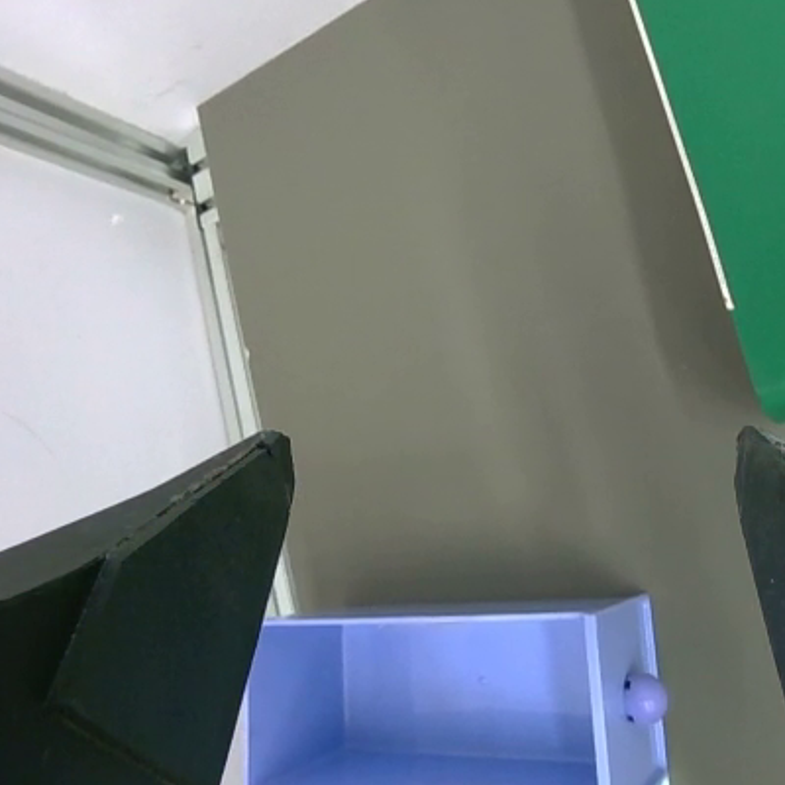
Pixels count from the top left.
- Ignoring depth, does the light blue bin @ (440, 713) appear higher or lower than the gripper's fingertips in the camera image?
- Lower.
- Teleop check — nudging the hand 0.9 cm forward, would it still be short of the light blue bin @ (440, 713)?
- Yep.
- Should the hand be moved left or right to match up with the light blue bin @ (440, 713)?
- Left.
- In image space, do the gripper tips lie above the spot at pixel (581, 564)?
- Yep.
